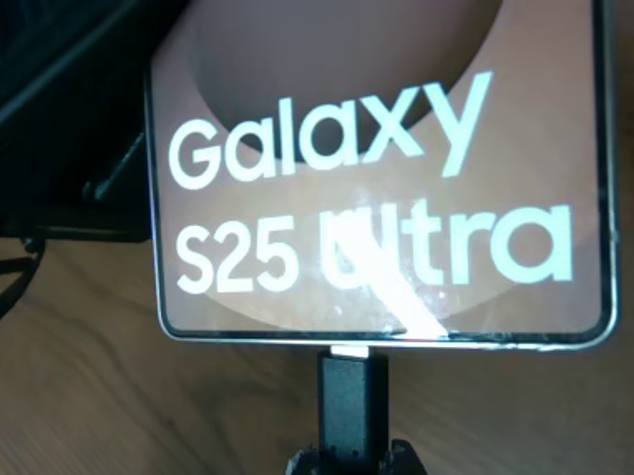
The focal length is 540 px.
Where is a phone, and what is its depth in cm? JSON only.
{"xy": [382, 135], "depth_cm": 8.0}
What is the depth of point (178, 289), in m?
0.097
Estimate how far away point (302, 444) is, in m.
0.360
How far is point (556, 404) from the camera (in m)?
0.290
